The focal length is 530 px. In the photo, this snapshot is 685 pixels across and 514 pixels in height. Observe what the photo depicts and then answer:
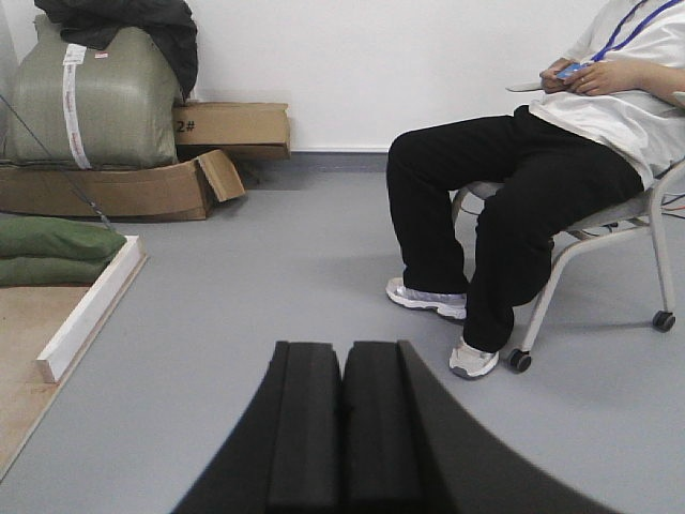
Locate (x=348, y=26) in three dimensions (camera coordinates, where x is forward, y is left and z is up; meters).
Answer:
(2.295, -0.034, 0.928)

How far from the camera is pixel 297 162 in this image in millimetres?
2646

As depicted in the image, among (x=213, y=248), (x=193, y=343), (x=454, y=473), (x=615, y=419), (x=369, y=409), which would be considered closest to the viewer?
(x=454, y=473)

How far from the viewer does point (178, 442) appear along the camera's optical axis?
120.9cm

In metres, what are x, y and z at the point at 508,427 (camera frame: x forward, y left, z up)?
(1.242, -0.392, -0.434)

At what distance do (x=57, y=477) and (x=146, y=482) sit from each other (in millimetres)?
192

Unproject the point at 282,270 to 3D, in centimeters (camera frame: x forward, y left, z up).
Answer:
(185.1, 20.4, -10.2)

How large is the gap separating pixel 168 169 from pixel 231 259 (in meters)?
0.453

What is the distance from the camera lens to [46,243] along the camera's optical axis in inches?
66.49

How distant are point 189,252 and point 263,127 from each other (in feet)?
2.121

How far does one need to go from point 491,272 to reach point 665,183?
49.3cm

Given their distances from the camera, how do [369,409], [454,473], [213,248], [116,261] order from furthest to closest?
[213,248] > [116,261] > [369,409] > [454,473]

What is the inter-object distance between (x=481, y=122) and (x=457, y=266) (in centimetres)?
42.0

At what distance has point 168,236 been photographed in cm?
208.2

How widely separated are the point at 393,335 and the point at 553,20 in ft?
5.226

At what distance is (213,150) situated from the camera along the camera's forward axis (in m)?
2.296

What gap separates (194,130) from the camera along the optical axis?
2.275 meters

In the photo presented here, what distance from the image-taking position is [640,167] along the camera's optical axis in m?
1.234

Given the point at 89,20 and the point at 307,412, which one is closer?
the point at 307,412

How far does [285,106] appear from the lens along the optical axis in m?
2.377

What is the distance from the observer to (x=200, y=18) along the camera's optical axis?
2.313 meters

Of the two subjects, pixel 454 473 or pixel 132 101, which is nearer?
pixel 454 473

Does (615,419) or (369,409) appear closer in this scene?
(369,409)
